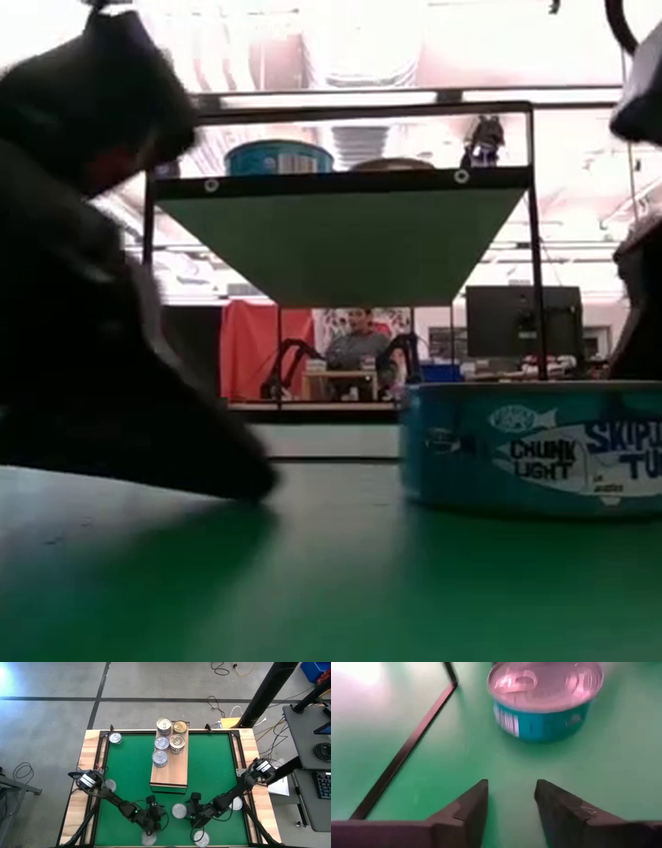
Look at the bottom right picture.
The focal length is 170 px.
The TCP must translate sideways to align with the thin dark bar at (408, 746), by 8.9 centimetres to the left.
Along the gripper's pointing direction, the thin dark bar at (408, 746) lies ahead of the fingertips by 4.4 centimetres.
